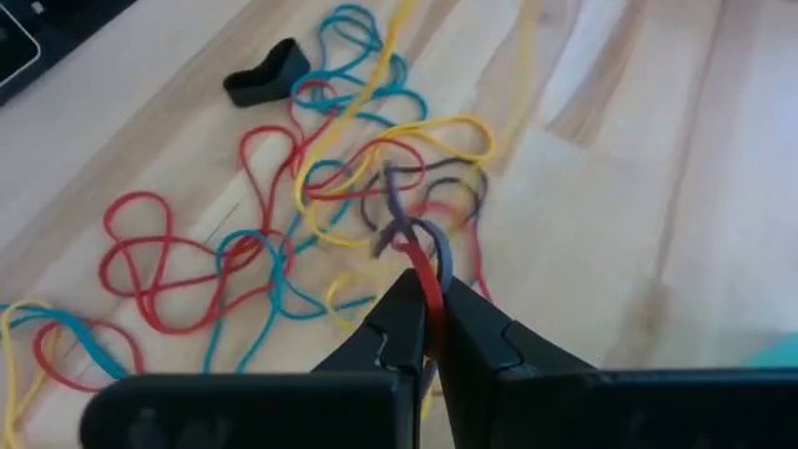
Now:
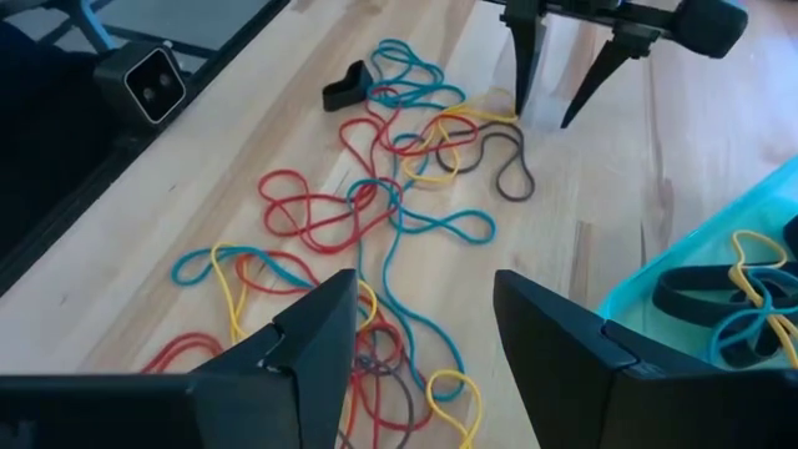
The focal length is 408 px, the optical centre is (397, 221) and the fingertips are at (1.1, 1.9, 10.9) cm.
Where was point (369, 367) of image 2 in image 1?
out of view
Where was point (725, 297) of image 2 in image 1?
out of view
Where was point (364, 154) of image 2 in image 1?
[265, 182]
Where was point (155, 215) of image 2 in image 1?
out of view
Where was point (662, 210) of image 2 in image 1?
[646, 335]
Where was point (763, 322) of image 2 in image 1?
out of view
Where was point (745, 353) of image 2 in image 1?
out of view
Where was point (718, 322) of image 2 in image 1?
out of view
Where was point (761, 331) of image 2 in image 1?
out of view
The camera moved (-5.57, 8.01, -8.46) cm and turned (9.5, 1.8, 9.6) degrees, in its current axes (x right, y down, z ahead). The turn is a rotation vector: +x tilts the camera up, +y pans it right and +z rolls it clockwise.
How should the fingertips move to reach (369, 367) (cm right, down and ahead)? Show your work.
In image 1: out of view, so can't triangulate
Depth: about 21.9 cm
Right of the camera = (x - centre x) * depth / focal length = (369 - 397) * 21.9 / 408 = -1.5 cm
Down from the camera = (y - centre y) * depth / focal length = (367 - 221) * 21.9 / 408 = 7.8 cm
Offset = (right, down, depth) - fingertips = (-1.5, 7.8, 21.9) - (1.1, 1.9, 10.9) = (-2.6, 5.9, 11.0) cm
Is that point where the fingertips would close? no
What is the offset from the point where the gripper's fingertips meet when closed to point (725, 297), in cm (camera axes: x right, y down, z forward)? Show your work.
In image 1: out of view, so can't triangulate
Depth: about 24.2 cm
Right of the camera: about 19.8 cm
Down from the camera: about 4.6 cm
Offset = (right, down, depth) - fingertips = (19.8, 4.6, 24.2) - (1.1, 1.9, 10.9) = (18.7, 2.7, 13.3) cm
Is that point where the fingertips would close? no
